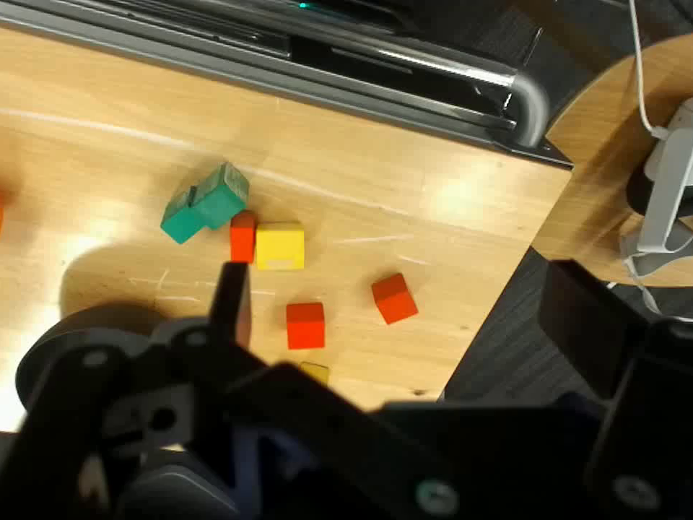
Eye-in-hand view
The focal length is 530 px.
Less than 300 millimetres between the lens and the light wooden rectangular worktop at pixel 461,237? no
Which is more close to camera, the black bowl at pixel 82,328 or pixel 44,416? Pixel 44,416 is nearer the lens.
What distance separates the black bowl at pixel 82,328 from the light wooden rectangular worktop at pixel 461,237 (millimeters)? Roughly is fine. I get 342 millimetres.
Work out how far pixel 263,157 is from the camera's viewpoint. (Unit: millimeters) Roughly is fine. The camera is 432 millimetres from pixel 263,157.
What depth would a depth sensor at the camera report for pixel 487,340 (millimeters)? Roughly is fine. 1954 millimetres from the camera.
